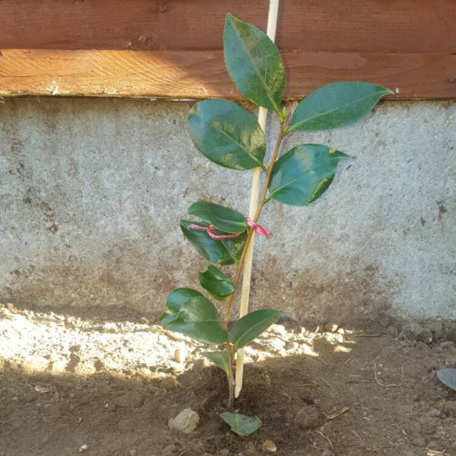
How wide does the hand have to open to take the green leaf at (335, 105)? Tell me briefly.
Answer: Somewhere near 3.4 centimetres.
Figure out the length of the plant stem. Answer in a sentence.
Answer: It's 23.6 centimetres long.
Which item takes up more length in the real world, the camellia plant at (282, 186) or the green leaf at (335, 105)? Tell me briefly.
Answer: the camellia plant
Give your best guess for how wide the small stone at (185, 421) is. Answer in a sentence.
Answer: My estimate is 2.6 centimetres.
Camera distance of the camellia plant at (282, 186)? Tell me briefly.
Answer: 66.0 centimetres or so.
